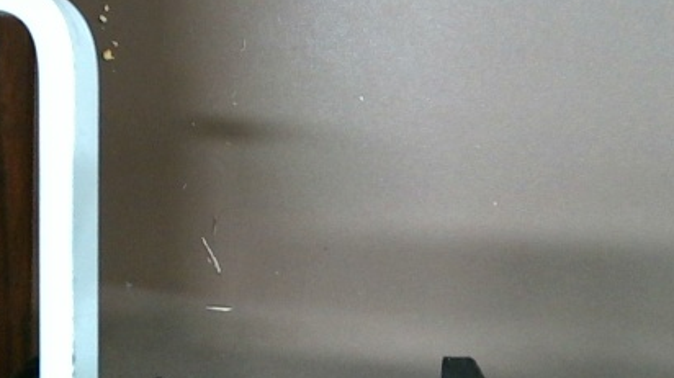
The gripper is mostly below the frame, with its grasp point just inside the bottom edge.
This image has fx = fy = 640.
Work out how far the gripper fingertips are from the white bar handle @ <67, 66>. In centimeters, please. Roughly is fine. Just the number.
9

